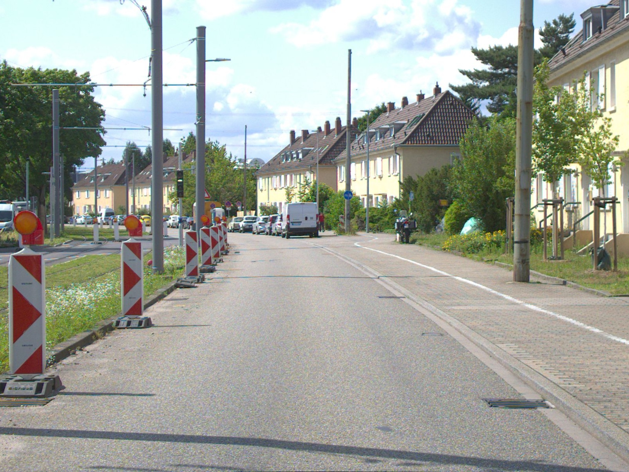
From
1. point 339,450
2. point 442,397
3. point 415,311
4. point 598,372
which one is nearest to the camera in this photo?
point 339,450

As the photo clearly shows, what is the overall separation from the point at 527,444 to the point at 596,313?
1055cm

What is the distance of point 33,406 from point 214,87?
5055 centimetres

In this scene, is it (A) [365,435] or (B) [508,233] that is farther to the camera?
(B) [508,233]

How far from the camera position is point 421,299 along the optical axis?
888 inches

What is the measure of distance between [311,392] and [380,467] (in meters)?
3.15

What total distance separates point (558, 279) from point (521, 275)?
1.92m

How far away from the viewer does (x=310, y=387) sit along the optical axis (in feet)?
36.7

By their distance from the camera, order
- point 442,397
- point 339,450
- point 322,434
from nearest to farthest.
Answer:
point 339,450
point 322,434
point 442,397

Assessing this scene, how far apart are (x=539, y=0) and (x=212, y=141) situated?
114ft

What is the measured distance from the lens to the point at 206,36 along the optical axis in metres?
60.7

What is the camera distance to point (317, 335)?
629 inches

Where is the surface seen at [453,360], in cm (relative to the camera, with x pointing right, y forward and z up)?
(139, 1349, -123)

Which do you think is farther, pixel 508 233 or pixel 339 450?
pixel 508 233

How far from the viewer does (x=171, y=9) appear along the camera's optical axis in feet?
109

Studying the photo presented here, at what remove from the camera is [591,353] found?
13824mm

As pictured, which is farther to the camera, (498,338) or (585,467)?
(498,338)

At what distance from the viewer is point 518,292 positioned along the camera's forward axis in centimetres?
2415

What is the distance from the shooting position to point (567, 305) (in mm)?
20890

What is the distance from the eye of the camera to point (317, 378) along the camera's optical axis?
1188cm

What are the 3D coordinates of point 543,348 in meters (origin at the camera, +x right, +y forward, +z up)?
(2.46, 14.44, -1.19)

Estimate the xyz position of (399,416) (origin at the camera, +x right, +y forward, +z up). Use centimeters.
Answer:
(62, 982, -130)

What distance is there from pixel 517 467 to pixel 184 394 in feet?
12.1
